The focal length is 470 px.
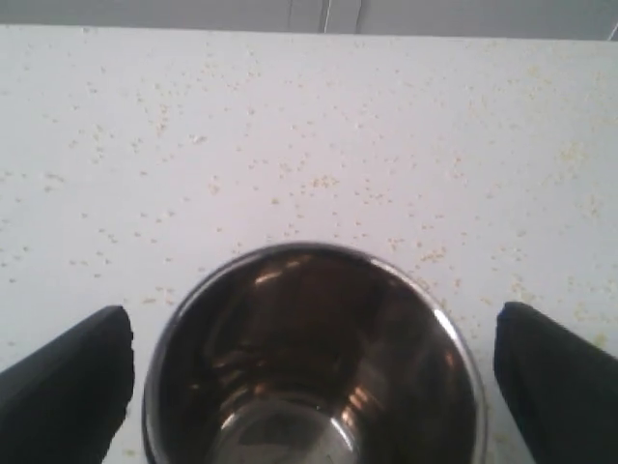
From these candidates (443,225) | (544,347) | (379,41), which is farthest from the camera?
(379,41)

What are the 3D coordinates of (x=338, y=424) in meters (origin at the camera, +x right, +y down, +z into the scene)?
(0.010, 0.069, 0.153)

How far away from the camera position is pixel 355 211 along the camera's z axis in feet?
0.771

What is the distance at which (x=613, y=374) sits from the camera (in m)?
0.083

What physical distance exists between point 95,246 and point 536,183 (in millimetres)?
230

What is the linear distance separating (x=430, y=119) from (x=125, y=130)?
180mm

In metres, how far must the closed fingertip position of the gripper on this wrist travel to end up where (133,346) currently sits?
0.085

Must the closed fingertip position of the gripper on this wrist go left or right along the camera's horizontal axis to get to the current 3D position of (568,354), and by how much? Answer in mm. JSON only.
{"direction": "right", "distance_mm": 47}

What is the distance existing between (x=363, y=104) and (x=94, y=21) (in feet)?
1.826

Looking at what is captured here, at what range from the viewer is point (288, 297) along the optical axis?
125 millimetres

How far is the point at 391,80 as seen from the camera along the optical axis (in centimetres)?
32.5

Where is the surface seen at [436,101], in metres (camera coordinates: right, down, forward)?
(0.085, -0.071, 0.314)

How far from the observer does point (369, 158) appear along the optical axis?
10.41 inches

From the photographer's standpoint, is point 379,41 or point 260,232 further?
point 379,41

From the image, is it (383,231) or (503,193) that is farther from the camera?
(503,193)

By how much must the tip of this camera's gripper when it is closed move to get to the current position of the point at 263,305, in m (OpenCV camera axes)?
(-0.013, -0.007, 0.003)

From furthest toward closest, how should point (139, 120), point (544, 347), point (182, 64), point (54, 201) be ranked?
1. point (182, 64)
2. point (139, 120)
3. point (54, 201)
4. point (544, 347)

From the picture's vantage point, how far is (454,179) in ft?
0.860

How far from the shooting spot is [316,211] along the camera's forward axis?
23.1 centimetres

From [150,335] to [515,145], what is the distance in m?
0.234

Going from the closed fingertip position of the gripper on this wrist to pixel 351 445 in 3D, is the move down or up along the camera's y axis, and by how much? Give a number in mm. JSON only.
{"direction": "down", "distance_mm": 41}

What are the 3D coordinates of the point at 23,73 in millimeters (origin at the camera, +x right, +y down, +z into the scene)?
(-162, -78, 273)

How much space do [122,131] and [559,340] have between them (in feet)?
0.738

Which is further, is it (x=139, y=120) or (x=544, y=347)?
(x=139, y=120)

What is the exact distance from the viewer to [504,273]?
0.724ft

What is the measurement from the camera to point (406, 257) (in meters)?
0.219
